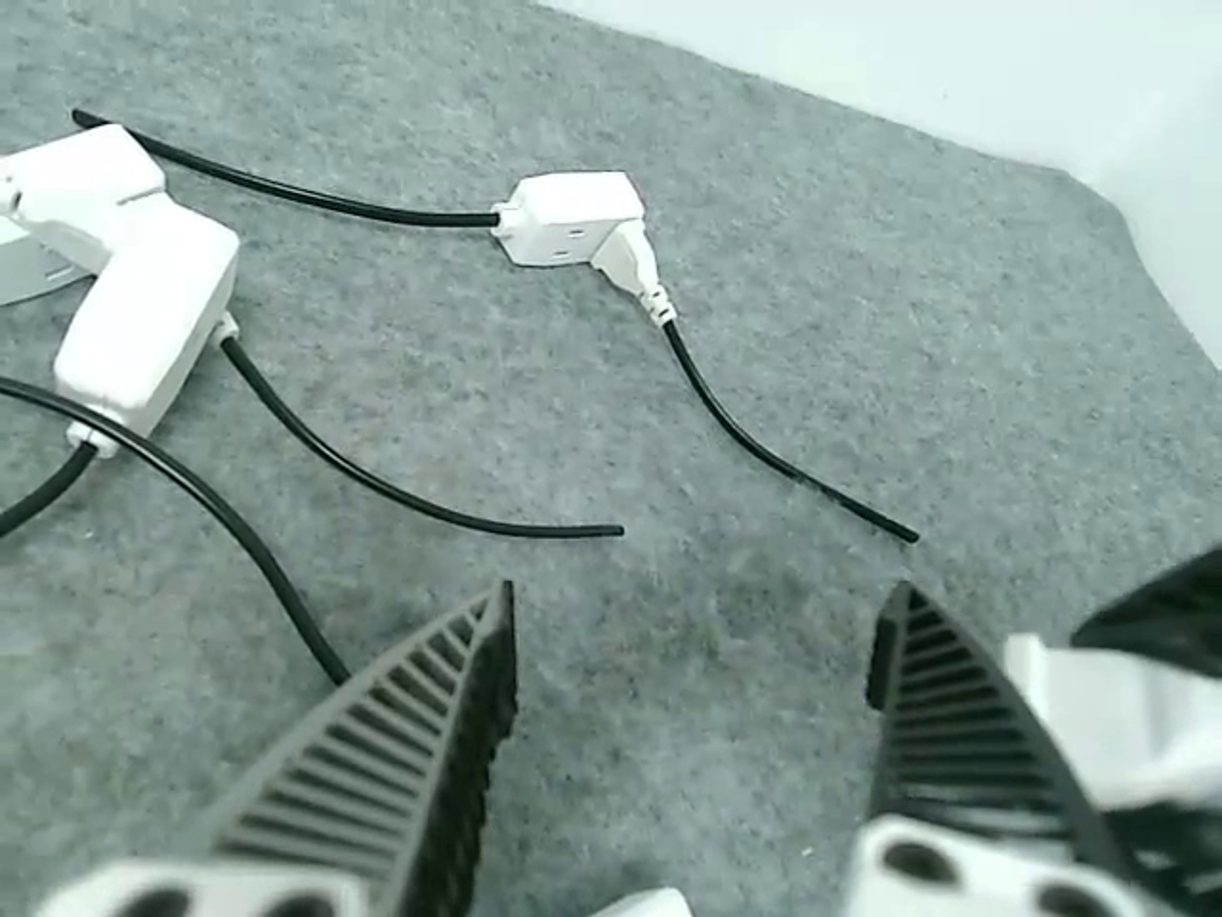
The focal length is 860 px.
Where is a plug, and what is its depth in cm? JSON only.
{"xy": [558, 218], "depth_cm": 29.4}
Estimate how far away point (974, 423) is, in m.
0.400
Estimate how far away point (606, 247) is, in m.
0.318
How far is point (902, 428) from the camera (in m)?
0.370
